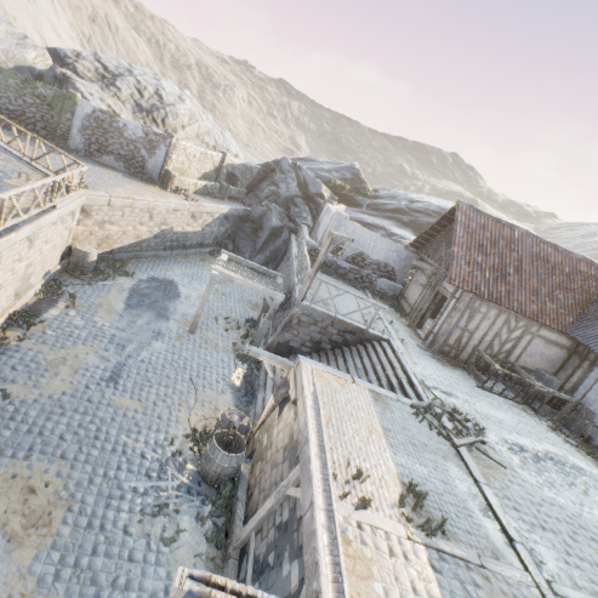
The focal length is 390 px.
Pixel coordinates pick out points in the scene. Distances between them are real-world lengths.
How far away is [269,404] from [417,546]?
557cm

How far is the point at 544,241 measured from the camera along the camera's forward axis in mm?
18356

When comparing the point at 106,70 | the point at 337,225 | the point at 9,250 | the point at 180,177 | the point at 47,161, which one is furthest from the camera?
the point at 106,70

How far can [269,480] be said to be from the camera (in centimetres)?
906

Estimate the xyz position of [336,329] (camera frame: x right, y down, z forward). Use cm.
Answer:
(144, 117, 1593)

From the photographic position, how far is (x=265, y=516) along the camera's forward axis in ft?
26.8

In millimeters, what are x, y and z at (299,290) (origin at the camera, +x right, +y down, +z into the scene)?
(-68, -402, 16000)

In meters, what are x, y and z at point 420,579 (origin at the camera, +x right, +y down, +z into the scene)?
(1.80, 4.23, 6.30)

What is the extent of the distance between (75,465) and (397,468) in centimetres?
719

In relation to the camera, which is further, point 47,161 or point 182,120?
point 182,120

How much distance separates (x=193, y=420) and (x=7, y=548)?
544 centimetres

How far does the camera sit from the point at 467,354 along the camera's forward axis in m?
17.1

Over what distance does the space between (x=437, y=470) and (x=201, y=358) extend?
29.5 ft

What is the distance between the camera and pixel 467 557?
7.19m

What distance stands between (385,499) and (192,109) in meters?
35.6

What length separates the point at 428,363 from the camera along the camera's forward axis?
51.0 ft

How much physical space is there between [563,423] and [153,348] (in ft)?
50.6

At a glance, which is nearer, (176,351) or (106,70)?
(176,351)

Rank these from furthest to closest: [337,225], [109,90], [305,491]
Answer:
1. [109,90]
2. [337,225]
3. [305,491]

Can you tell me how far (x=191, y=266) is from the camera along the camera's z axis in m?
23.0

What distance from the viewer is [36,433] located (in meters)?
8.89

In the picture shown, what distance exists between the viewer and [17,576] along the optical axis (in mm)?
6487

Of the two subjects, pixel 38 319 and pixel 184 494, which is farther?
pixel 38 319
